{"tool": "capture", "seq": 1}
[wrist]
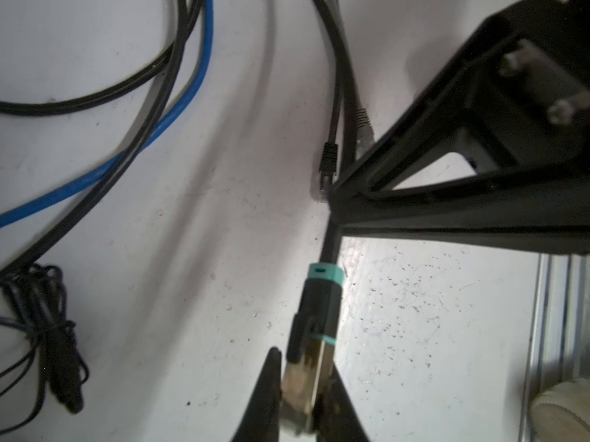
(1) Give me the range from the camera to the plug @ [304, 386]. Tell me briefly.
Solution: Estimated at 6.8 cm.
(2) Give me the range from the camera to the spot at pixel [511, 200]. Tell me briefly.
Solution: Roughly 6.3 cm.
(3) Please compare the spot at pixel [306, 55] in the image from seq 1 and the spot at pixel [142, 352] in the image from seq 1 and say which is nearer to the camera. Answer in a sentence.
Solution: The spot at pixel [142, 352] in the image from seq 1 is closest.
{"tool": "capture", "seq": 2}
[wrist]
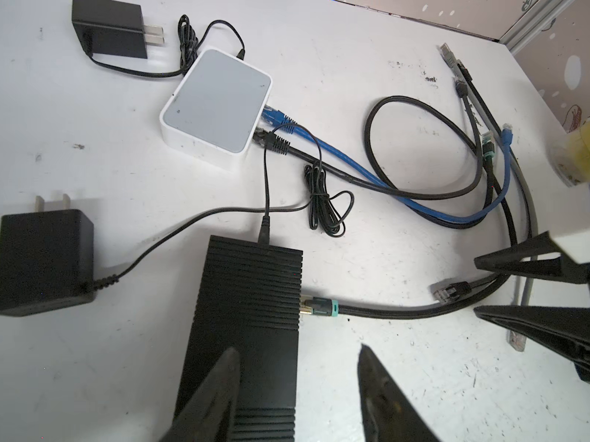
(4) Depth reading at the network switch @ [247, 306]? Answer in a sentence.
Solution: That's 15.8 cm.
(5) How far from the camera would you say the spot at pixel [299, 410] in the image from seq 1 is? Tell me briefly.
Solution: Around 6.6 cm.
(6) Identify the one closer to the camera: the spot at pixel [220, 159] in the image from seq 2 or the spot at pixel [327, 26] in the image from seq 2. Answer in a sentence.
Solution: The closer one is the spot at pixel [220, 159] in the image from seq 2.
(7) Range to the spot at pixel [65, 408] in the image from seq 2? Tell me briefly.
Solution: 13.4 cm or so.
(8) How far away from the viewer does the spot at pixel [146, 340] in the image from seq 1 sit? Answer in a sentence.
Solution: The depth is 15.0 cm.
